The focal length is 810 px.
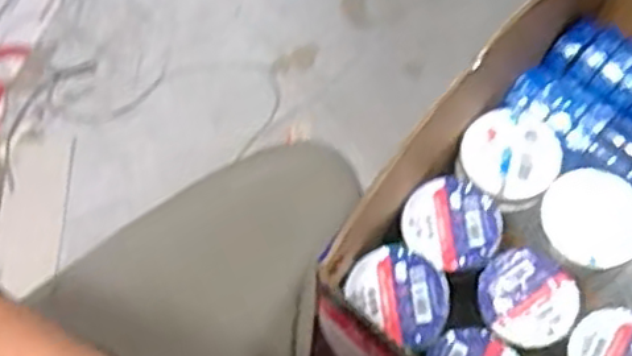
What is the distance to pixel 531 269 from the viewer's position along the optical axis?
566 millimetres

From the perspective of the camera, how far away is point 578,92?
634mm

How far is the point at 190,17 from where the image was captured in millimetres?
1250

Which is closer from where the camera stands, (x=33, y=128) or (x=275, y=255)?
(x=275, y=255)

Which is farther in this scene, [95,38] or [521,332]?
[95,38]

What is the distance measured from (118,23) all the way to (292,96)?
0.30 m

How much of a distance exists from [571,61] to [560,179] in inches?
4.66

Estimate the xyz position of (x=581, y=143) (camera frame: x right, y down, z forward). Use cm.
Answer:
(20.1, -2.7, 61.7)

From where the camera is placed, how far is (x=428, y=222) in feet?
1.86

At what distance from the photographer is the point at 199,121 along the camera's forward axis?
1.20 m

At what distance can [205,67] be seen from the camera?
1.22 metres

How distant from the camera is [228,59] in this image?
123.1cm

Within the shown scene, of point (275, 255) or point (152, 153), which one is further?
point (152, 153)

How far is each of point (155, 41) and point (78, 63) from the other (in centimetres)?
12.1

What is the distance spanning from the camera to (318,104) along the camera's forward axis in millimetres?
1218

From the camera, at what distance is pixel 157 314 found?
0.53 meters

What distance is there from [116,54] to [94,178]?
19.5 centimetres

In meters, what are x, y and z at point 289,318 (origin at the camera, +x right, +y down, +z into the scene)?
(-0.018, 0.094, 0.547)

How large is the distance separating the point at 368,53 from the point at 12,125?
543mm

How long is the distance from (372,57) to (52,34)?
498 mm

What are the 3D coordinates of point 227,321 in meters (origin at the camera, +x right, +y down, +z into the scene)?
(-0.058, 0.094, 0.539)
